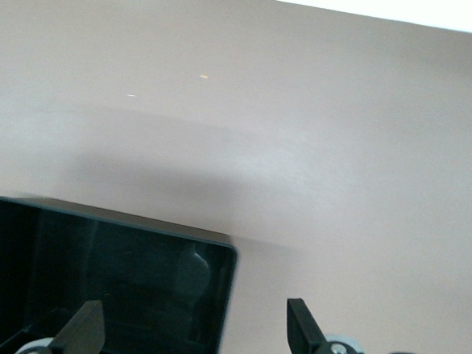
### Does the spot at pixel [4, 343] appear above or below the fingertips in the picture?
Below

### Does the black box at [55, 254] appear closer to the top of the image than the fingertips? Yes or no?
Yes

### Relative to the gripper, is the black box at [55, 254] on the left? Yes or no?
Yes

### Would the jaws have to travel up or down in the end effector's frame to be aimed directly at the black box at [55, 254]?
Down

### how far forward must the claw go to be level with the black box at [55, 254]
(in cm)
32.6 centimeters

